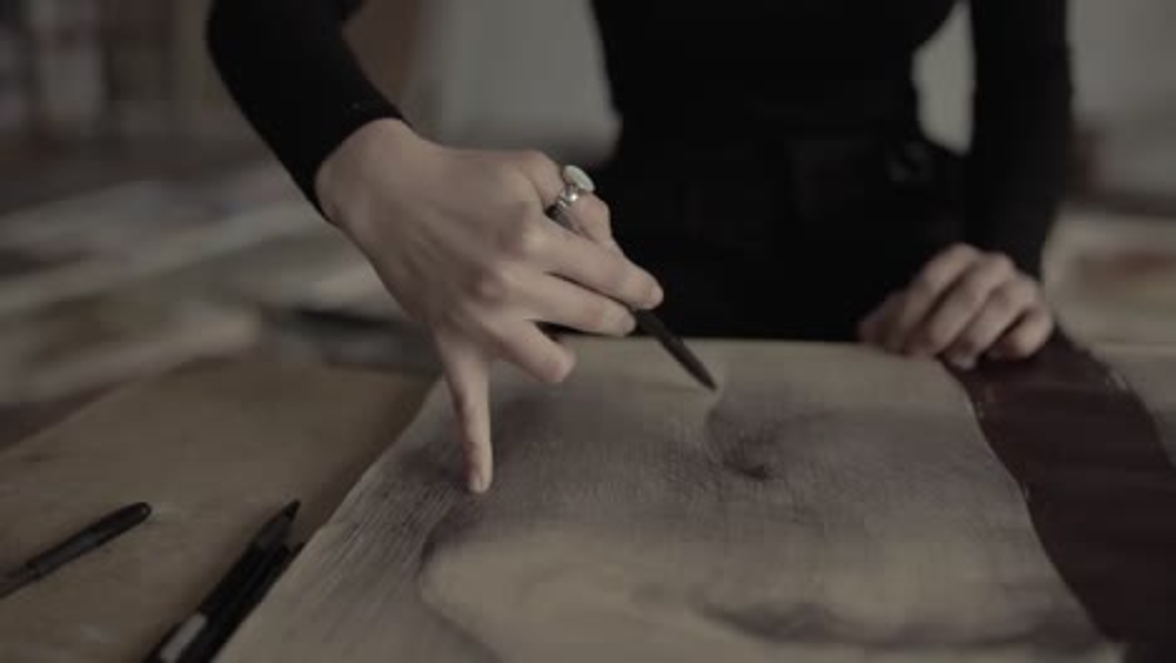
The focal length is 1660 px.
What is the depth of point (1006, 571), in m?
0.646
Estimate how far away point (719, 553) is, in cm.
66.1
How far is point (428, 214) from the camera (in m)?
0.731
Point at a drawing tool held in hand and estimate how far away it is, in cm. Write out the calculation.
Location: (642, 317)
Edge pixels: (564, 167), (707, 388)
Size in the image = sqrt((707 - 564)**2 + (388 - 167)**2) = 263 px
Physical size ~ 11.8 cm
Depth = focal length * physical size / size in the image = 1660 * 11.8 / 263 = 74.5 cm
